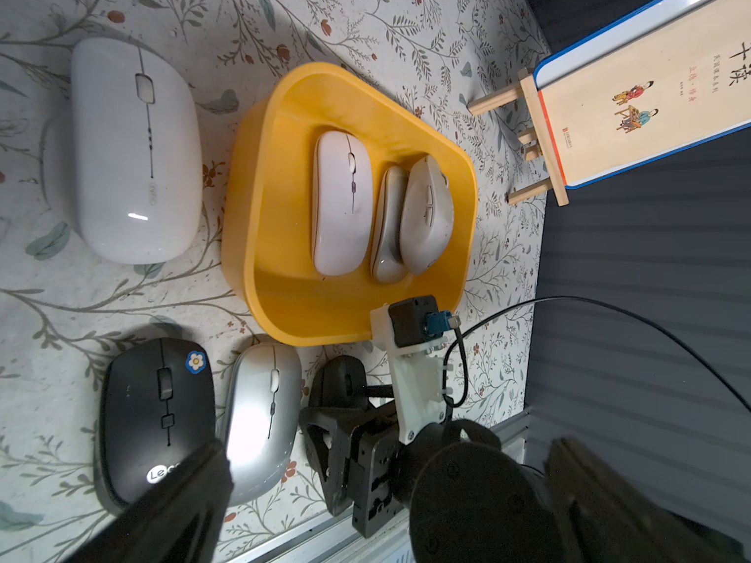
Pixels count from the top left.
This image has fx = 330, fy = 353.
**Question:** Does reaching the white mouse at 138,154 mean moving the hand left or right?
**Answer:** Left

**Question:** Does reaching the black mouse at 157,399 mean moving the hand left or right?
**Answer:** Left

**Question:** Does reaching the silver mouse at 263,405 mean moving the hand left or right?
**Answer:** Left

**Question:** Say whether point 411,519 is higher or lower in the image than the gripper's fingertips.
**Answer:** Lower

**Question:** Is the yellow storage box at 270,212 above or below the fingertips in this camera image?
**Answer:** Above

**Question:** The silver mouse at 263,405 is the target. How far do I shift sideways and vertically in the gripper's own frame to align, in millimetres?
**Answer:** Left 86 mm and down 100 mm

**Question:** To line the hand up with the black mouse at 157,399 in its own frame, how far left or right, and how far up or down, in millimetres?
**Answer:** Left 127 mm and down 58 mm

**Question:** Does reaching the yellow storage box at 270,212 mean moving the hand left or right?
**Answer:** Left

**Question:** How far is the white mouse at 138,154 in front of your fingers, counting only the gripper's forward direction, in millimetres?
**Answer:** 111 mm

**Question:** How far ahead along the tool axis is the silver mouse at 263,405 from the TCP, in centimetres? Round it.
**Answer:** 11 cm

